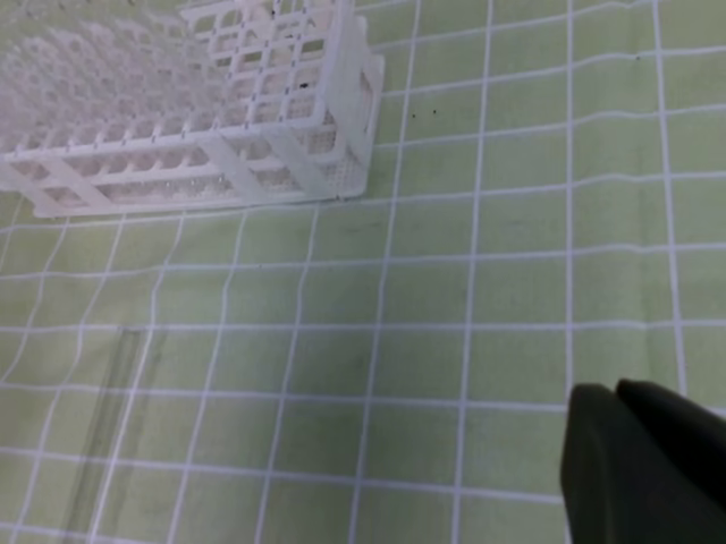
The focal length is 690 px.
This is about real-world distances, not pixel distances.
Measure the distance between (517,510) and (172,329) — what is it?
0.22 m

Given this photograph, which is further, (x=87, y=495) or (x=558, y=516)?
(x=87, y=495)

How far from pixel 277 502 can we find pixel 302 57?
23.1 cm

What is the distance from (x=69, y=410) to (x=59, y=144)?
0.513 feet

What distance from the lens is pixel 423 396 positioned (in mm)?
334

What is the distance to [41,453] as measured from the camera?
0.39 meters

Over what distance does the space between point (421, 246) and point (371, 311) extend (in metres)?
0.04

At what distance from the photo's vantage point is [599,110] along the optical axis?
0.37 metres

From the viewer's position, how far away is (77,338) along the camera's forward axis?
1.388ft

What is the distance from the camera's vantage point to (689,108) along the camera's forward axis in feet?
1.16

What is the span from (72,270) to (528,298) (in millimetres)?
291

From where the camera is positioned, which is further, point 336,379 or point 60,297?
point 60,297

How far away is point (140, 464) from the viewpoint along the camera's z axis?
36.9cm

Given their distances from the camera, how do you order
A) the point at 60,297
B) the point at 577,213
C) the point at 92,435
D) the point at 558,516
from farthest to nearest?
the point at 60,297 → the point at 92,435 → the point at 577,213 → the point at 558,516

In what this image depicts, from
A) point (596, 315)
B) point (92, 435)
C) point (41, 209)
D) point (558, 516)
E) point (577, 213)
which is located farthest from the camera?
point (41, 209)

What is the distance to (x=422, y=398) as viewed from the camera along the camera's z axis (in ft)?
1.09

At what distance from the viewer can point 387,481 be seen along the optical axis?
12.67 inches

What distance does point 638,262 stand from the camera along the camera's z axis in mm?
327

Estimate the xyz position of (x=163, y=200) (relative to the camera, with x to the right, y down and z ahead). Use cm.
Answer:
(-11.9, -5.9, 44.3)

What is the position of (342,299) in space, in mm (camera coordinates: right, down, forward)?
(-5, 4, 373)

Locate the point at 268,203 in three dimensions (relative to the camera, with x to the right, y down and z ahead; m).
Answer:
(-0.050, -0.054, 0.418)

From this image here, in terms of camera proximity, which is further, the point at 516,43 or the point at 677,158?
the point at 516,43

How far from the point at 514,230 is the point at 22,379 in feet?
1.00
